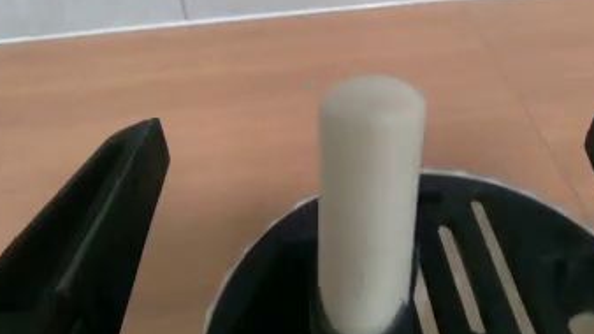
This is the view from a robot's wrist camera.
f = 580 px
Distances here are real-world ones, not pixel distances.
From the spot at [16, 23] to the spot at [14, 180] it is 0.233m.
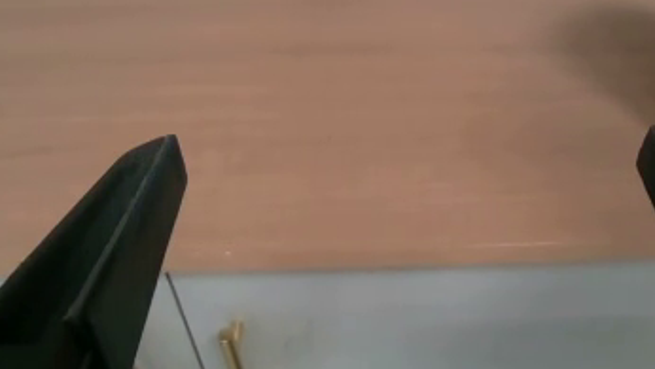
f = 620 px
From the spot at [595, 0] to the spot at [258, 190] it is 0.442m.
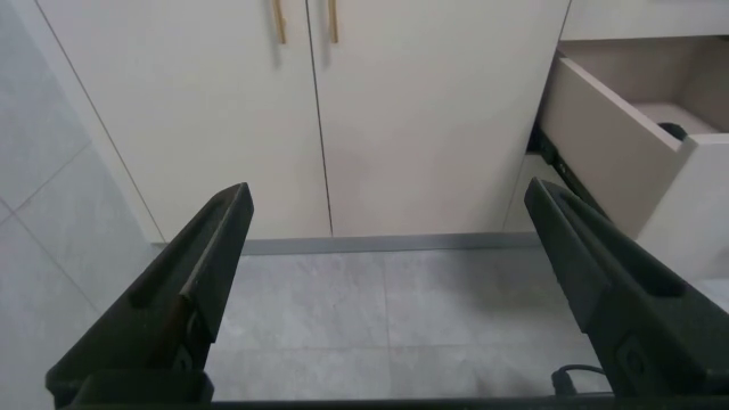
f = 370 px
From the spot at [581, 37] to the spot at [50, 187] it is 0.903m.
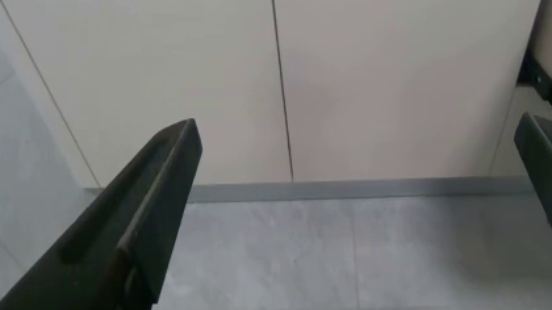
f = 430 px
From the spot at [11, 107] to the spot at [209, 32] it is 0.342m.
